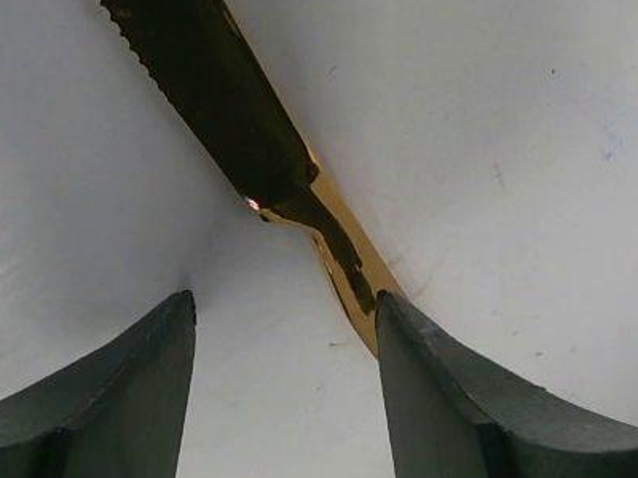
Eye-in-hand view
**Which object lies further away from the lens, the point at (219, 166) or the point at (86, 461)?**
The point at (219, 166) is more distant.

**How far away does the point at (573, 3) sit from the point where this was shot?**
The point at (573, 3) sits about 14.4 cm away.

**Which sits in front relative to the camera, the point at (442, 242) or the point at (436, 462)?**
The point at (436, 462) sits closer.

**Please tell me the depth of the point at (602, 352) as seen from the camera.**
I'd say 23.2 cm.

**For this image, determine the depth of the point at (525, 250).**
I'd say 18.4 cm.

